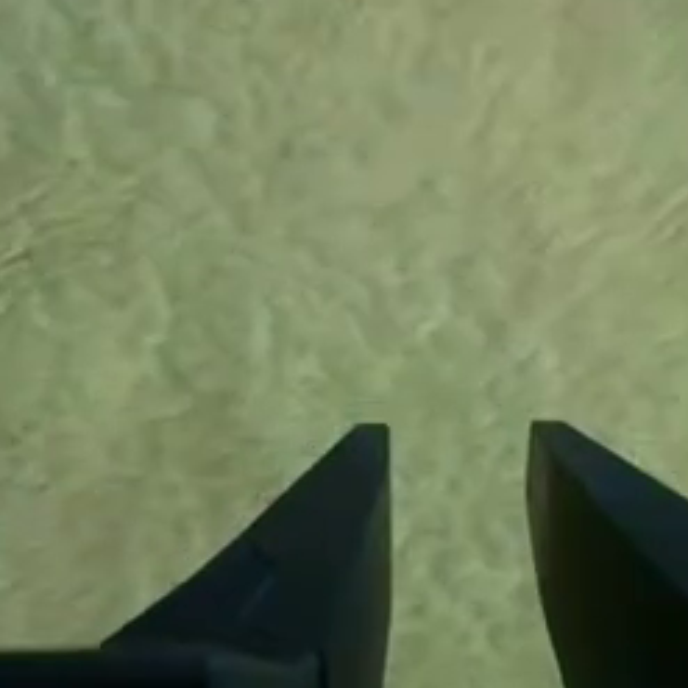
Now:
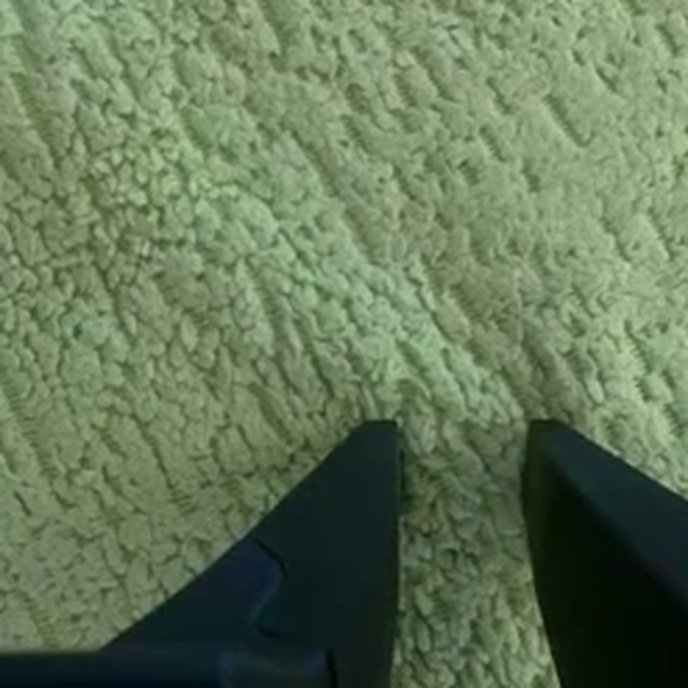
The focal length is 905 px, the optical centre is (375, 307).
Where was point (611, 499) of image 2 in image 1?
on the gripper
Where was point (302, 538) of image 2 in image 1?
on the gripper
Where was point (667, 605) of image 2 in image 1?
on the gripper
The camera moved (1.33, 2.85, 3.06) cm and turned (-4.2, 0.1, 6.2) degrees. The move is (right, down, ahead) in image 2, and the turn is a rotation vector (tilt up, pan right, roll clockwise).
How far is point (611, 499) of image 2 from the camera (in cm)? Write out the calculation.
Match in image 1: it moves with the camera, so can't triangulate
Depth ≈ 8.1 cm
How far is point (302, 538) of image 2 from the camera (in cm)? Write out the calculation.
Match in image 1: it moves with the camera, so can't triangulate
Depth ≈ 7.3 cm
